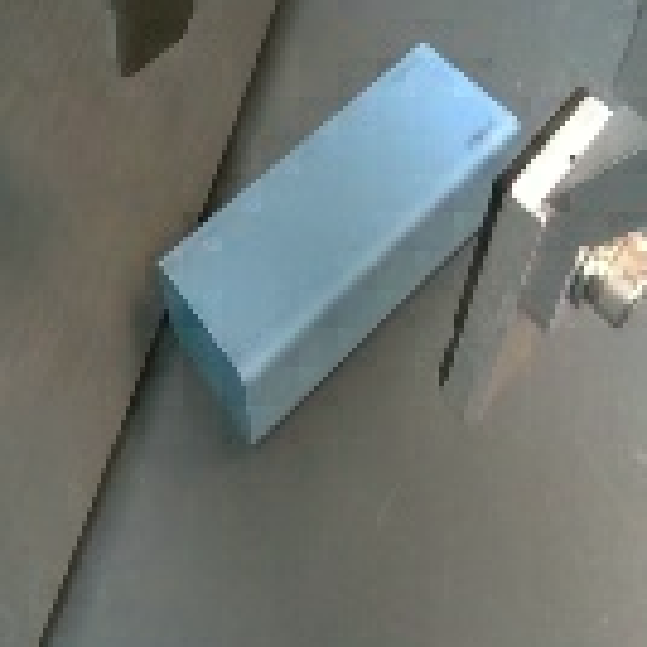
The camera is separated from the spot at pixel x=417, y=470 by 200 mm.
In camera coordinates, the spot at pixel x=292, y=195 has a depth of 211 mm.
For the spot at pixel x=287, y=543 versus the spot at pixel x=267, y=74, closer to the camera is the spot at pixel x=287, y=543.
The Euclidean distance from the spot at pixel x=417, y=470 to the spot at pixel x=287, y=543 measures 37 mm.
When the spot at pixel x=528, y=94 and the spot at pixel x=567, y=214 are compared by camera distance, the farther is the spot at pixel x=528, y=94.
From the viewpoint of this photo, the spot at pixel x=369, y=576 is 186 mm away.
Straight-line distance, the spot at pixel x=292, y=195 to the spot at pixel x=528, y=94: 100 mm.
